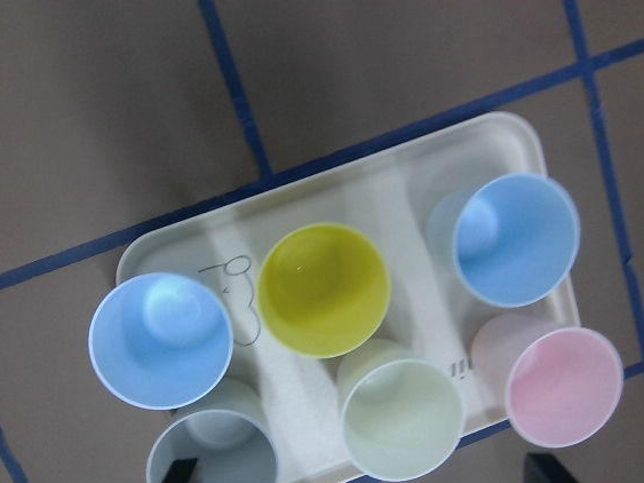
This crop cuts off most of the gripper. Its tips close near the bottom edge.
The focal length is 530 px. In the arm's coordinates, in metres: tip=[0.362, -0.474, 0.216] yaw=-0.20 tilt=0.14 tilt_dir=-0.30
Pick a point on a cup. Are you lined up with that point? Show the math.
Cup: at (161, 340)
Where the gripper would land: (308, 346)
Offset right in the image: about -0.093 m
Offset up in the image: about -0.010 m
Image right, in the arm's axes = (cos(yaw), sin(yaw)) = (cos(-0.20), sin(-0.20)) = (0.980, -0.199)
Image up, in the arm's axes = (-sin(yaw), cos(yaw)) = (0.199, 0.980)
Move = offset right * image right + offset up * image up = -0.093 * (0.980, -0.199) + (-0.010) * (0.199, 0.980) = (-0.093, 0.009) m
New position = tip + move = (0.362, -0.474) + (-0.093, 0.009) = (0.269, -0.465) m
Length of the move = sqrt((-0.093)^2 + 0.009^2) = 0.093 m
Lined up (within 0.02 m)? 0.093 >= 0.02, so no
